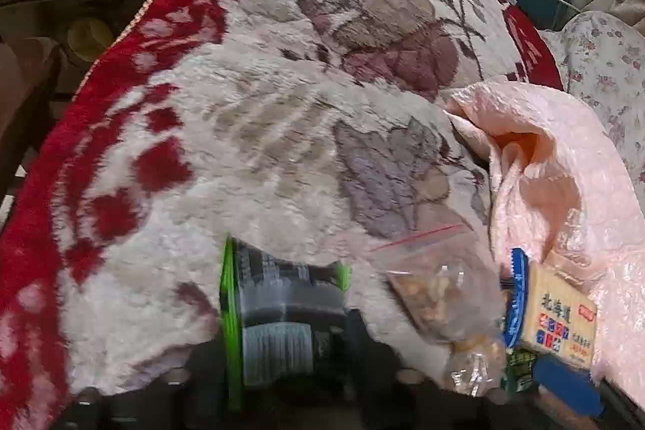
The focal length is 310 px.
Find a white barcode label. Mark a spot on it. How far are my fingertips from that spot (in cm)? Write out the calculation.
Where the fingertips would meet: at (291, 319), depth ≈ 13.1 cm
White barcode label: at (277, 349), depth ≈ 9.4 cm
Forward = object depth − fingertip depth = 9.4 − 13.1 = -3.7 cm
Right of the fingertips ≈ -0.4 cm
Down from the fingertips ≈ 0.0 cm
Straight-line distance = √(forward² + right² + down²) = √((-3.7)² + (-0.4)² + 0.0²) = 3.7 cm
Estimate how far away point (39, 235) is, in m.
0.111
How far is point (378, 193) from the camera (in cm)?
17.2
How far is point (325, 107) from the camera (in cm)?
18.2
